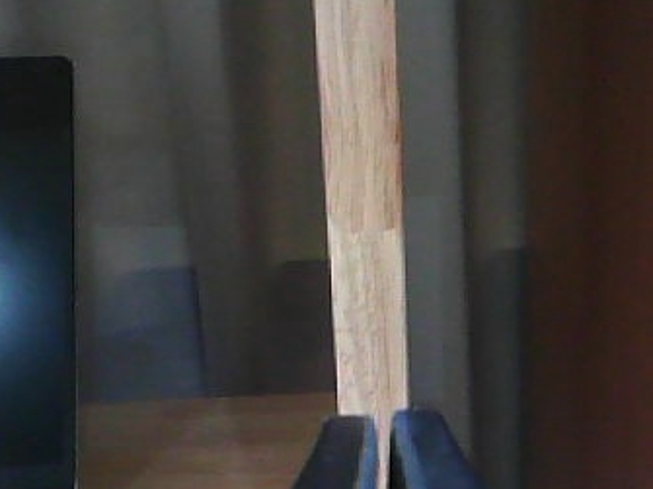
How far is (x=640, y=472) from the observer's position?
0.486 meters

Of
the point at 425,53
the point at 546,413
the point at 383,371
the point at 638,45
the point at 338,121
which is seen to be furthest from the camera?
the point at 546,413

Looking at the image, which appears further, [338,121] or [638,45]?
[638,45]

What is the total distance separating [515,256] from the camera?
0.671 meters

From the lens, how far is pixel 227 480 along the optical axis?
0.472 m

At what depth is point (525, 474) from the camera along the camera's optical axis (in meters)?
0.755

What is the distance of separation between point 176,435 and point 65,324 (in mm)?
87

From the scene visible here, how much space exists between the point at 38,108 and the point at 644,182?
302 mm

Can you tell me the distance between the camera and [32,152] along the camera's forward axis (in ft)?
1.594

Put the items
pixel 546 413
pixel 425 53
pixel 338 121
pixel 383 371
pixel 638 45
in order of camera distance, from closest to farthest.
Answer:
1. pixel 338 121
2. pixel 383 371
3. pixel 638 45
4. pixel 425 53
5. pixel 546 413

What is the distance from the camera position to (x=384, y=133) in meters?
0.238

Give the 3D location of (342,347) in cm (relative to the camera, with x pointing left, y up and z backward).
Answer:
(-0.4, -2.8, -26.2)

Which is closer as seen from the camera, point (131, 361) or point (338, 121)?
point (338, 121)

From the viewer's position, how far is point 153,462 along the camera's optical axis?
493mm

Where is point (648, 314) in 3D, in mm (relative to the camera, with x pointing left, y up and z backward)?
(-158, -35, -466)

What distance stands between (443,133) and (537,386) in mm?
227

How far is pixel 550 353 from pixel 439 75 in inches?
8.59

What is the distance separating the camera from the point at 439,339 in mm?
705

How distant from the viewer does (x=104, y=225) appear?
0.626 meters

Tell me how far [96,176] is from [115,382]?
0.132 meters

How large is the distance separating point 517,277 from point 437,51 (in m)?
0.179

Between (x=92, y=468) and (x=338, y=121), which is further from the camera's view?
(x=92, y=468)

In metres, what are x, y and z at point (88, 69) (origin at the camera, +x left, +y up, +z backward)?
(0.145, 0.108, -0.601)
